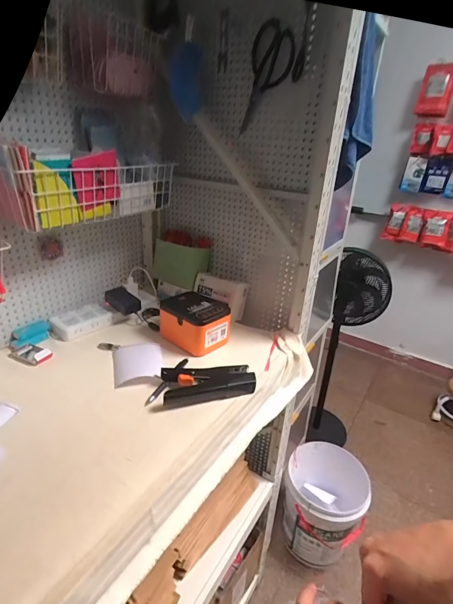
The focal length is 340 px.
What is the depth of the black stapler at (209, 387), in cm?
63.2
